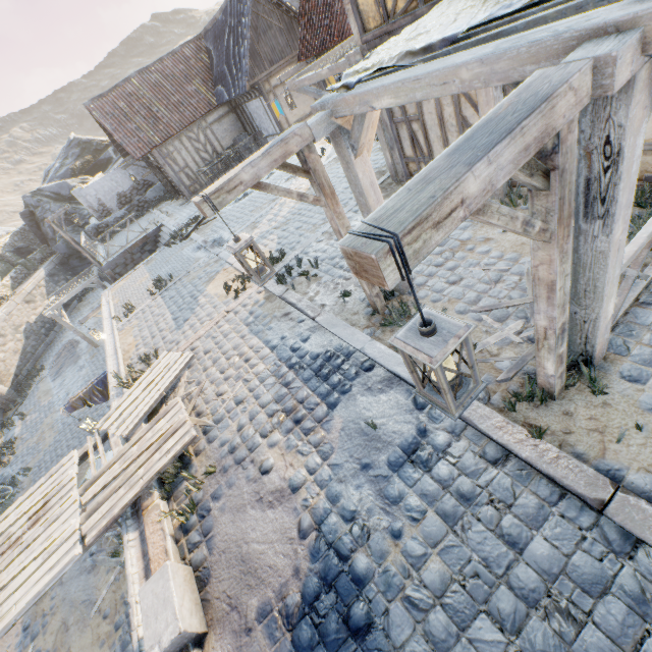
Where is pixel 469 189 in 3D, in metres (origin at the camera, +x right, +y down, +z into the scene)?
(0.62, -0.58, 1.40)

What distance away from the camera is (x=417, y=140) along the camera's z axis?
7141 millimetres

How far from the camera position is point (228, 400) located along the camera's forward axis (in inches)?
223

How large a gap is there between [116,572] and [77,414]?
355 inches

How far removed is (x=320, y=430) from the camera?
4453 millimetres

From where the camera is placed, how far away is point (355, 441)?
411 cm

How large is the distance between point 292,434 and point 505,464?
8.67 feet

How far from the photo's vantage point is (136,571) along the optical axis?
4203 millimetres

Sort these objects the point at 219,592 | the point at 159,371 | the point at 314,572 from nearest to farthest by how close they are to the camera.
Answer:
the point at 314,572, the point at 219,592, the point at 159,371

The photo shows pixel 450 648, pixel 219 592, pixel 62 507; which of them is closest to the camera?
pixel 450 648

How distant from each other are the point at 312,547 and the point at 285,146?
14.3 feet

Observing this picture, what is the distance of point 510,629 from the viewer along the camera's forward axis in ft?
8.19

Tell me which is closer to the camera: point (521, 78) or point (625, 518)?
point (521, 78)

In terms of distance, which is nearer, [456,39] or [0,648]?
[456,39]

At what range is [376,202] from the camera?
450cm

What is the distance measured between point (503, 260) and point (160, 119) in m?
19.7

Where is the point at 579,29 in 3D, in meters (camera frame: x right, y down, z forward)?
(1.38, -1.61, 1.77)

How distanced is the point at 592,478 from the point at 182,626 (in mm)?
4058

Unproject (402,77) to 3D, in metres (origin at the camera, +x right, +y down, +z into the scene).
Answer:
(0.66, -2.13, 2.80)

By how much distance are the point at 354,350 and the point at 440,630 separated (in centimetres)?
330

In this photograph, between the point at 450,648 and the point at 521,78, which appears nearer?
the point at 521,78

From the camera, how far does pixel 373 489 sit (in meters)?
3.63

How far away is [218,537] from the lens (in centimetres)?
406
